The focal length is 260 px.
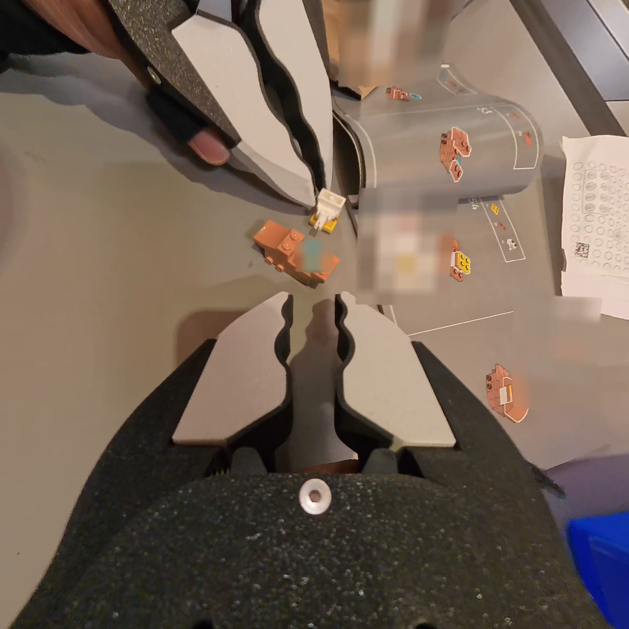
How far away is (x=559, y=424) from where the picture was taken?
0.540 feet

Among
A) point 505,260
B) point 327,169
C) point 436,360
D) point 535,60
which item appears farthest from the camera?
point 535,60

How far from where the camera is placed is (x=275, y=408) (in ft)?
0.230

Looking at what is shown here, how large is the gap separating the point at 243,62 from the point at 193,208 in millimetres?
81

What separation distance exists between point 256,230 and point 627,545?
0.238 meters

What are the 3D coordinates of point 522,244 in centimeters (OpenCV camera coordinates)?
(15.7, -5.3, 19.9)

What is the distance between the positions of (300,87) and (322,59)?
0.064 ft

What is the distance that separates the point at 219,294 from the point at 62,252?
8.6cm

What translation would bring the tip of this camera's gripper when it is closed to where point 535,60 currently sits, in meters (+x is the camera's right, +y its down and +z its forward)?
(0.228, -0.253, 0.129)

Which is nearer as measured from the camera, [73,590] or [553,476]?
[73,590]

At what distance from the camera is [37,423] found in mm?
123

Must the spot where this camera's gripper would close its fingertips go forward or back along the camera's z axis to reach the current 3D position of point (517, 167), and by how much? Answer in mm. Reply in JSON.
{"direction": "forward", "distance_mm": 30}

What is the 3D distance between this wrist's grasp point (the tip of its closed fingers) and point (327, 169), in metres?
0.077

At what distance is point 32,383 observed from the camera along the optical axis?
0.126 meters

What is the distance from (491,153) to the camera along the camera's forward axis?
0.551ft

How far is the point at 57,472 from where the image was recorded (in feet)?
0.390

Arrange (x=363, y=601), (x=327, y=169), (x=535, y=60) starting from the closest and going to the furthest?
(x=363, y=601) → (x=327, y=169) → (x=535, y=60)

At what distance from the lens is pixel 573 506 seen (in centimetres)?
15.4

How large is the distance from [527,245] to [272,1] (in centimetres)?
21.6

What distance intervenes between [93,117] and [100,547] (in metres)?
0.234

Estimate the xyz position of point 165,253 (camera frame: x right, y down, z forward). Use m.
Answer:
(-0.088, -0.036, 0.155)

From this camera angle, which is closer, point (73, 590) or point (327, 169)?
point (73, 590)

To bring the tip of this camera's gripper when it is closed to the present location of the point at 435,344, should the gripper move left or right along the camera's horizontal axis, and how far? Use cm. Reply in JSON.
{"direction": "right", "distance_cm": 7.6}

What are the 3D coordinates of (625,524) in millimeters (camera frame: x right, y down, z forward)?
(162, 110, 138)

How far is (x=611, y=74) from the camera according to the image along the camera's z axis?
29.0cm

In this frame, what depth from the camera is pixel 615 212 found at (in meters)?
0.209

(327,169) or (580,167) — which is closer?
(327,169)
